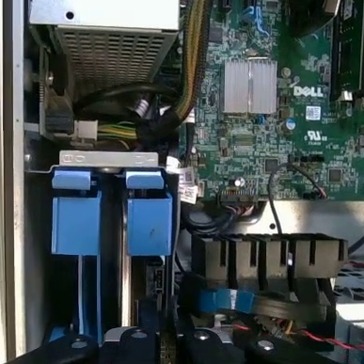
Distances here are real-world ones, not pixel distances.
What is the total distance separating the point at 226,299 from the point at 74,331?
0.305 feet

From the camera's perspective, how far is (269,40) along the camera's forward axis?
324mm

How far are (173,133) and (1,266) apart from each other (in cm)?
19.2

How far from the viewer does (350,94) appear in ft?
1.049

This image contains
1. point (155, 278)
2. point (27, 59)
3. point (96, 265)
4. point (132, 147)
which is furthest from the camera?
point (132, 147)

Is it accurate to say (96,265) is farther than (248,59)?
No

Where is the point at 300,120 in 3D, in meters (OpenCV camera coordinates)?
(0.100, -0.053, 0.333)

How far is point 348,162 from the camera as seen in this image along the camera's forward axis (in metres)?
0.344

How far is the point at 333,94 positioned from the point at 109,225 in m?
0.240

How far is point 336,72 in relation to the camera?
1.091ft

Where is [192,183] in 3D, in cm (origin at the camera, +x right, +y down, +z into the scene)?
(0.6, 0.1, 24.3)

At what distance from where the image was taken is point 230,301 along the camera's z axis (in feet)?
0.753

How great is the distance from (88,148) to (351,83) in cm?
22.1

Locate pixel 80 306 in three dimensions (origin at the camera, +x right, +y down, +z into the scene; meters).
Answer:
(-0.054, 0.067, 0.190)

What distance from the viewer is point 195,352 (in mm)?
99

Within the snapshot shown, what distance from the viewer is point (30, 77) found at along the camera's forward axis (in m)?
0.162

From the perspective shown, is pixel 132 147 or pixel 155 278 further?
pixel 132 147

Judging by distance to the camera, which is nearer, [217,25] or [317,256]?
[317,256]

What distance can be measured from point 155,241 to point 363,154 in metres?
0.251

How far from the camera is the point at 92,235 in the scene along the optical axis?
164 millimetres

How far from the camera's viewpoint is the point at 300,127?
0.333m

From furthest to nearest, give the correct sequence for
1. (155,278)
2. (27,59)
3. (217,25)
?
(217,25), (155,278), (27,59)

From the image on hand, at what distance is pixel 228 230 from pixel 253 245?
9.0 cm
